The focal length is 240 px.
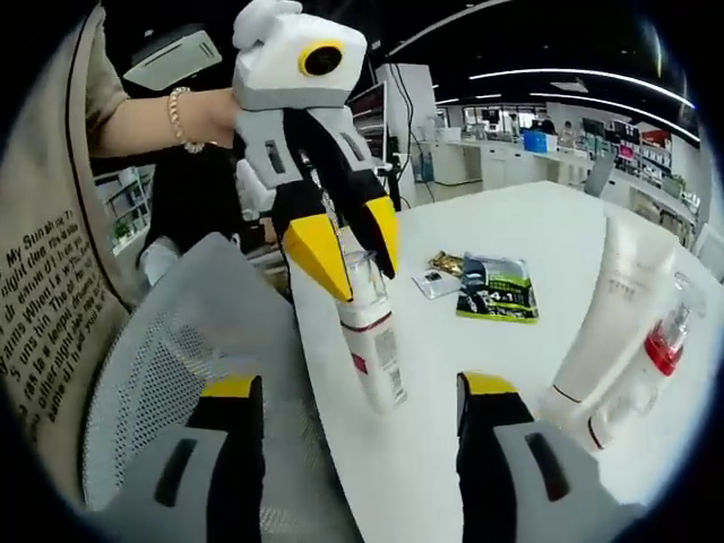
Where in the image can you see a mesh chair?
(170,339)

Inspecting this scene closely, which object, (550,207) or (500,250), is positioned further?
(550,207)

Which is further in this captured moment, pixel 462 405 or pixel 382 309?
pixel 382 309

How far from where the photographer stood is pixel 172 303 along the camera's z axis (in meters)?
0.175

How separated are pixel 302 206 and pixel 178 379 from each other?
0.173m

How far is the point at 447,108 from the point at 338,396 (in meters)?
6.030

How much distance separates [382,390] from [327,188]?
0.151 metres

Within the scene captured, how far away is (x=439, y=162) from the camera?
10.688 ft

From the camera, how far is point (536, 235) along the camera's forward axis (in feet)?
1.357

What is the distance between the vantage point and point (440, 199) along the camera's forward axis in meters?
2.843

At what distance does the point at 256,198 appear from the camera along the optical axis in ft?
0.369

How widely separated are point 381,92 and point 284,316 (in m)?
0.590

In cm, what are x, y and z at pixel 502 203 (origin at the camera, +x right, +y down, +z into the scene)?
(43.4, -20.7, 60.8)

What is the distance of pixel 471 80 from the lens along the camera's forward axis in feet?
11.589

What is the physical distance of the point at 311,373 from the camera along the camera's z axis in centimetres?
25.1

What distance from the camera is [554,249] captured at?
0.357 m

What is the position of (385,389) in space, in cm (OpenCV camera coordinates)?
(1.9, 8.7, 15.9)

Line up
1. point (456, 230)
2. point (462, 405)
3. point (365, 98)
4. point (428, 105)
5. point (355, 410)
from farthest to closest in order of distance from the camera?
point (428, 105), point (365, 98), point (456, 230), point (355, 410), point (462, 405)
